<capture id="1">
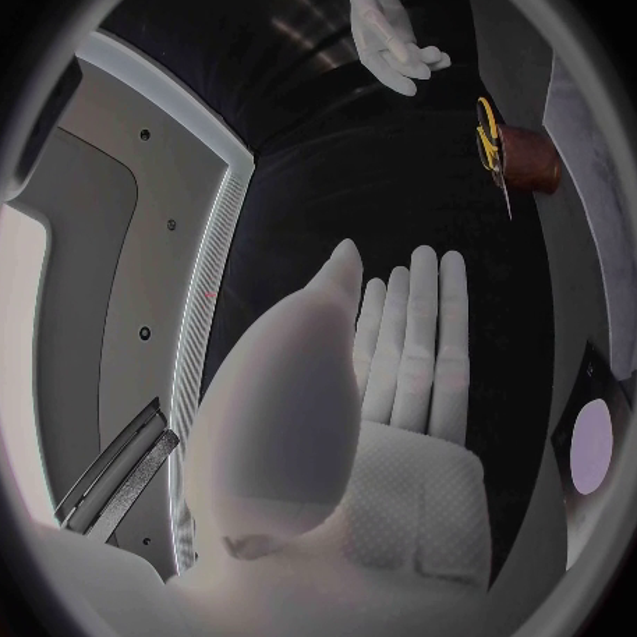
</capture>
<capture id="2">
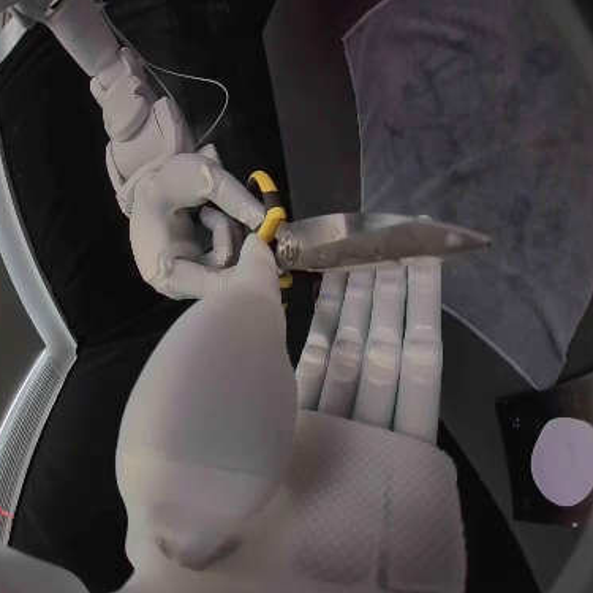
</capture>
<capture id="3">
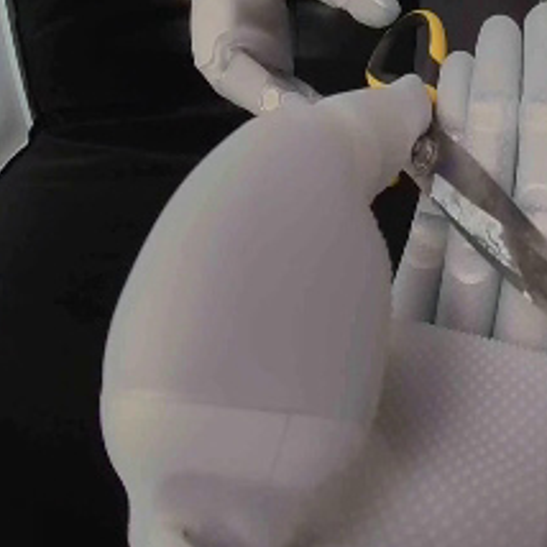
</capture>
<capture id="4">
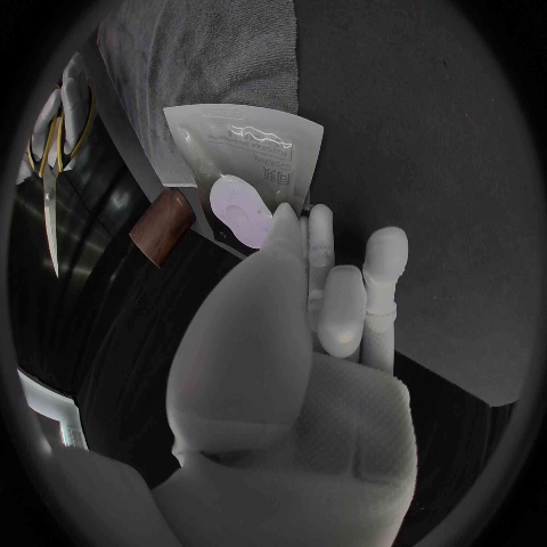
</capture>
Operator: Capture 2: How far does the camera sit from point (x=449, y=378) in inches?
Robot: 9.4in
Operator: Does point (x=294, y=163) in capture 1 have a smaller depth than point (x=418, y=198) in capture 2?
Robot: No
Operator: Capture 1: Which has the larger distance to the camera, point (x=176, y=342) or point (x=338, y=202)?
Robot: Point (x=176, y=342)
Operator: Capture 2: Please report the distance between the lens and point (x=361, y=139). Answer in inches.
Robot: 11.3in
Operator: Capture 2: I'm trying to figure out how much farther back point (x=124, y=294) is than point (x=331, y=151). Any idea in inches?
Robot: 29.2in
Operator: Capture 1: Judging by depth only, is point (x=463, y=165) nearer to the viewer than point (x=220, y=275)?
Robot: Yes
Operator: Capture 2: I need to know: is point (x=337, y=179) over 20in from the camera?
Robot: No
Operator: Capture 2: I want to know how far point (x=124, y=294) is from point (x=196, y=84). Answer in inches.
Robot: 44.2in
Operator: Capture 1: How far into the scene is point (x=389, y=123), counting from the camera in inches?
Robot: 32.5in
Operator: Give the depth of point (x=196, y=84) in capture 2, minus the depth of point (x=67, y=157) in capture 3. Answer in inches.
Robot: -25.8in
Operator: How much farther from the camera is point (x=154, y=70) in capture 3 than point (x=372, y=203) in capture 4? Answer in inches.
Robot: 47.7in
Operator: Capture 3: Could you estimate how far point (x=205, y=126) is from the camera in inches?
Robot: 54.8in
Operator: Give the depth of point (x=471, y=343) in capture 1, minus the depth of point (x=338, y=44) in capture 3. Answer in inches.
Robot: -23.3in
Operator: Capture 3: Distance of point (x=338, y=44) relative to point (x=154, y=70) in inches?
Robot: 30.0in
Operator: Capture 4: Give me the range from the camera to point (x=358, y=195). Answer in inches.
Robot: 3.2in
